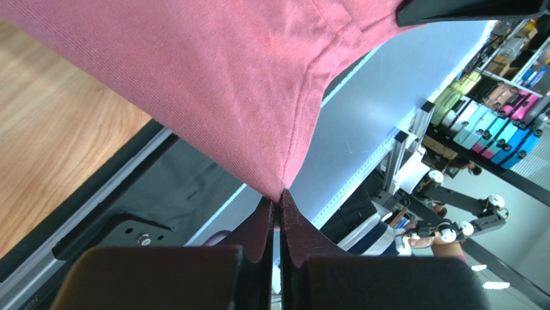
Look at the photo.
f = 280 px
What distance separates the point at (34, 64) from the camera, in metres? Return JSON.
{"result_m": 0.13}

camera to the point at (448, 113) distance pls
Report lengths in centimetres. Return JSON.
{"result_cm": 348}

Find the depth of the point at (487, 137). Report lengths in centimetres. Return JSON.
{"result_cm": 331}

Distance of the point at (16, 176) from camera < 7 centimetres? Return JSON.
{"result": false}

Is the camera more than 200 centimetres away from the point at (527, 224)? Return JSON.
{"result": true}

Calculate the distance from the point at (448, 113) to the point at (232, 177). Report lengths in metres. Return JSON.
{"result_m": 3.90}

